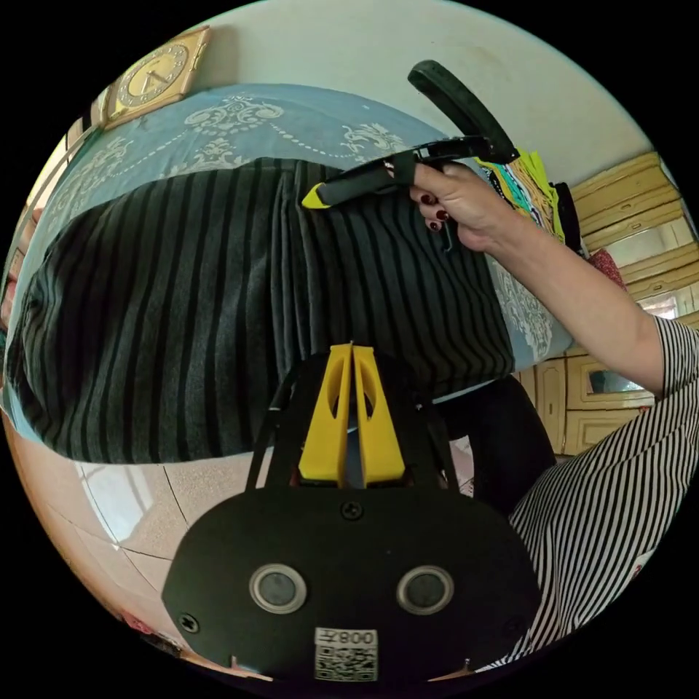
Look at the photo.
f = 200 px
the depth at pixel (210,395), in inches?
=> ~6in
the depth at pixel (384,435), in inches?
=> ~3in
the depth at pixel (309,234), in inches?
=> ~8in
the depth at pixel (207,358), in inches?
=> ~6in
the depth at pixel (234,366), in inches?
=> ~7in
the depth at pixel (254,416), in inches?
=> ~7in
